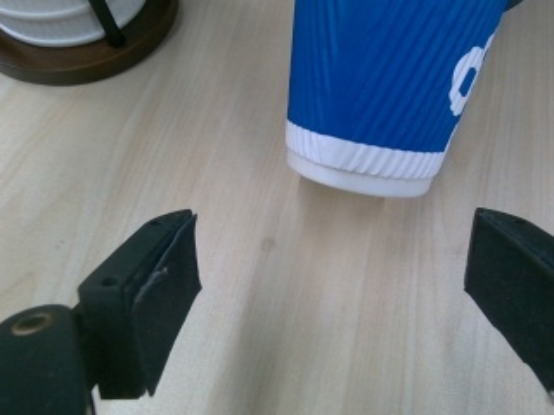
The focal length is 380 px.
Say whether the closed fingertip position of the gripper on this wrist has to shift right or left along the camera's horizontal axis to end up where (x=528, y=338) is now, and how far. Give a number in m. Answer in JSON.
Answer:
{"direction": "right", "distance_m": 0.032}

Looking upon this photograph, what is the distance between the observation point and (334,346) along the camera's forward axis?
142 millimetres

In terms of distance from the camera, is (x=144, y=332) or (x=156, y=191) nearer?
(x=144, y=332)

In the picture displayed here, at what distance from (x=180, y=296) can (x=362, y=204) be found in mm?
102

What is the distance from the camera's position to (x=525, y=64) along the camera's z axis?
0.668 feet

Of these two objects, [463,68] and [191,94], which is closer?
[463,68]

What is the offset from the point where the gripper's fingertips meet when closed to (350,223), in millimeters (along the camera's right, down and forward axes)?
(16, 1, 50)

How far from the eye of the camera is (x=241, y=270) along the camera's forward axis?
152 millimetres

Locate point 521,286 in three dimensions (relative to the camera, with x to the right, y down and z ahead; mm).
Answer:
(46, 15, 68)

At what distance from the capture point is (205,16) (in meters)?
0.206

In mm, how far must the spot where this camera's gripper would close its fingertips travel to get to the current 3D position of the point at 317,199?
55

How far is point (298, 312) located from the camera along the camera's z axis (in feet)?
0.481

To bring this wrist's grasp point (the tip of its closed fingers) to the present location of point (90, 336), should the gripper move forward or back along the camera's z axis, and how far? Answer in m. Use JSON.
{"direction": "back", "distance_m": 0.045}

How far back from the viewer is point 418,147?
115mm

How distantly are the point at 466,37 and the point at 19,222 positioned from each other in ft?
0.578

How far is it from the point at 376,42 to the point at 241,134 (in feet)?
0.290

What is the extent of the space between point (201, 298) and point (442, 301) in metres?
0.097

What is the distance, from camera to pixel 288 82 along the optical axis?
191mm

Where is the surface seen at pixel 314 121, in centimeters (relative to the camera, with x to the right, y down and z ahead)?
(1.2, -2.7, 11.8)

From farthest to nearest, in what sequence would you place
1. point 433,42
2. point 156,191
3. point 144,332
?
point 156,191 > point 433,42 > point 144,332

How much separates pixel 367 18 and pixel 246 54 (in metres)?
0.110

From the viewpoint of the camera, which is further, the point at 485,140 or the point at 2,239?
the point at 485,140

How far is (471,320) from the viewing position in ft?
0.483

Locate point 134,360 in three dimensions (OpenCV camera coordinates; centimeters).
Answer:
(-2.6, 2.8, 6.9)

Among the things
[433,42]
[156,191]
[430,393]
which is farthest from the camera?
[156,191]

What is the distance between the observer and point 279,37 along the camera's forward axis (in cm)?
20.3

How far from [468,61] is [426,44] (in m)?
0.016
